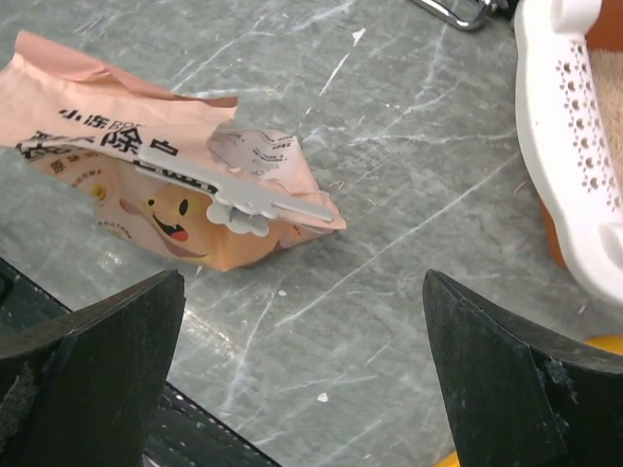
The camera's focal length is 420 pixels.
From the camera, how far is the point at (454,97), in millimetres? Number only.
440
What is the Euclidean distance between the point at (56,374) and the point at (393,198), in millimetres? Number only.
378
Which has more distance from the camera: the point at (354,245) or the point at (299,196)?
point at (354,245)
